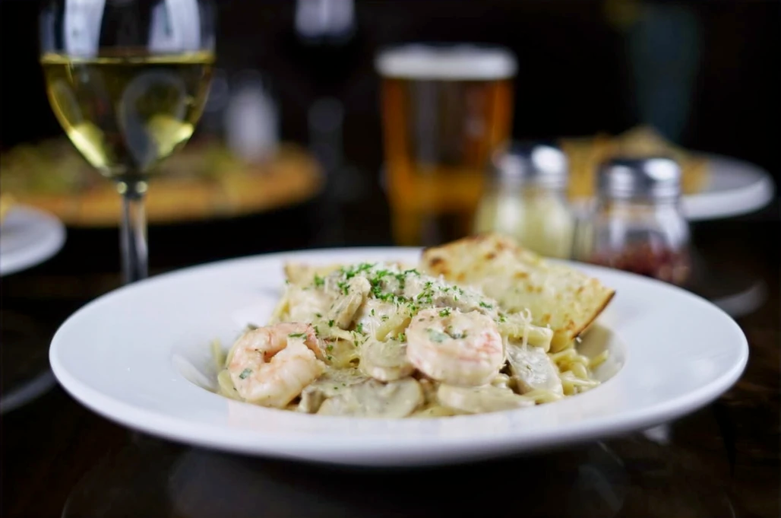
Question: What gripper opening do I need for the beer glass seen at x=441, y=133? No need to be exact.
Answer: 9 centimetres

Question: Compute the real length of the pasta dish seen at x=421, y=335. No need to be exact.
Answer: 16 centimetres

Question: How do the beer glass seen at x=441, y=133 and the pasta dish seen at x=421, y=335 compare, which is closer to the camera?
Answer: The pasta dish

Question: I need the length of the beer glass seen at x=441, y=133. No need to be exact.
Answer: 14 centimetres

